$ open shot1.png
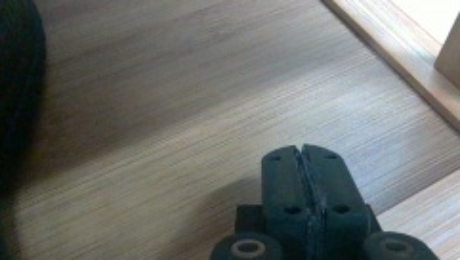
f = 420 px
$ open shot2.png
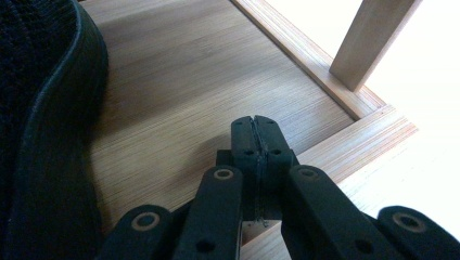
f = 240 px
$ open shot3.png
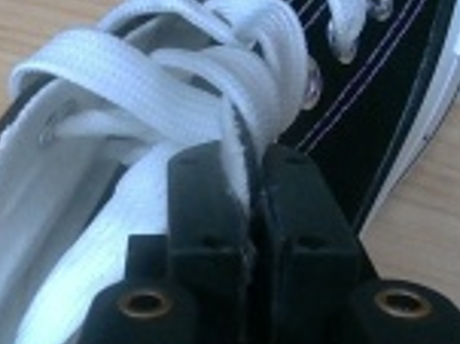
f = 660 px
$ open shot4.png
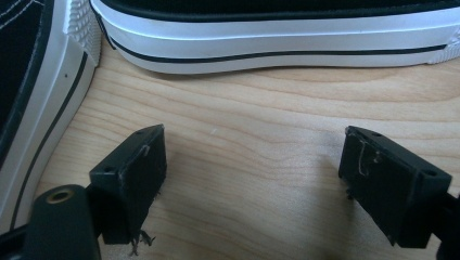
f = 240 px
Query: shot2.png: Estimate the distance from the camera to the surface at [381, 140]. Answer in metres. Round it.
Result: 0.11 m
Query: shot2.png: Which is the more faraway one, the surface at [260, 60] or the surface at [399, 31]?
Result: the surface at [260, 60]
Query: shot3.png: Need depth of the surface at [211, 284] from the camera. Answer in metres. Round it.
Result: 0.08 m
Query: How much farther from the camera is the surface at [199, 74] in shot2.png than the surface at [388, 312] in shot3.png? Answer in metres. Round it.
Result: 0.07 m
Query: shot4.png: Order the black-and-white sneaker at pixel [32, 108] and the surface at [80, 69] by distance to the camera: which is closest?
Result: the black-and-white sneaker at pixel [32, 108]
